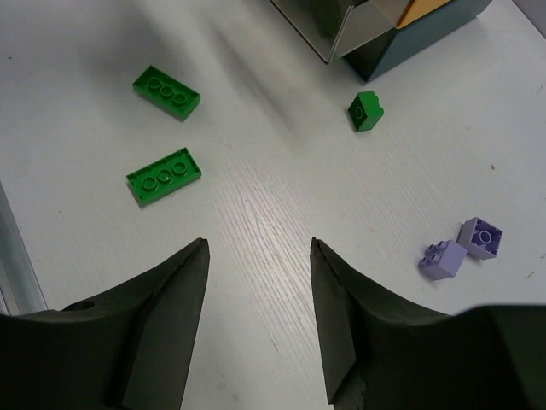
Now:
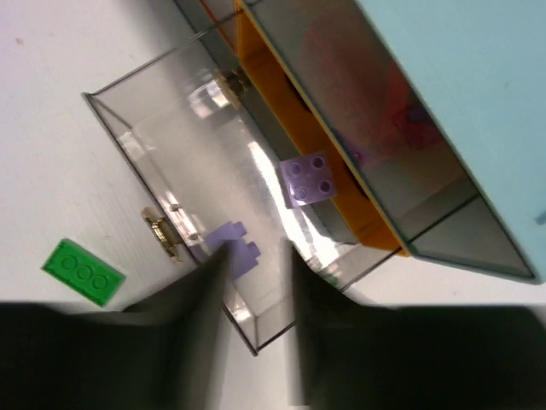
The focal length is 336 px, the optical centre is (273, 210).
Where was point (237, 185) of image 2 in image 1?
[286, 45]
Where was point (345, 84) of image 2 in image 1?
out of view
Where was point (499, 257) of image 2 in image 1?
out of view
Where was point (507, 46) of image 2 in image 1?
out of view
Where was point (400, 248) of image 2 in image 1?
out of view
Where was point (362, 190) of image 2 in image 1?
out of view
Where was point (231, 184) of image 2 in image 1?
[281, 45]
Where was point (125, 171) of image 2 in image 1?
[198, 31]
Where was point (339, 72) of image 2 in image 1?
out of view
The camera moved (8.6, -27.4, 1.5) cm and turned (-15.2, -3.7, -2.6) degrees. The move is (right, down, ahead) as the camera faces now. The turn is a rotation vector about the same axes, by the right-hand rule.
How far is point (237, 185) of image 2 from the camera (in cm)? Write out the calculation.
In image 1: (286, 45)
Lens distortion: small
With the camera's turn undone = (286, 45) rotated by (15.2, 3.7, 2.6) degrees = (324, -86)
Shift in y = -86 - 185 = -271 px
Pixels from centre = -86 - 210 = -296 px
Depth = (focal length · move down - pixels from centre · move ahead) / shift = (336 · (-27.4) - (-296) · 1.5) / (-271) = (-9206.4 - (-444)) / (-271) = -8762.4 / (-271) = 32.3 cm
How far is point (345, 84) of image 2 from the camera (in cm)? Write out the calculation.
In image 1: out of view, so can't triangulate
Estimated depth ≈ 13.1 cm
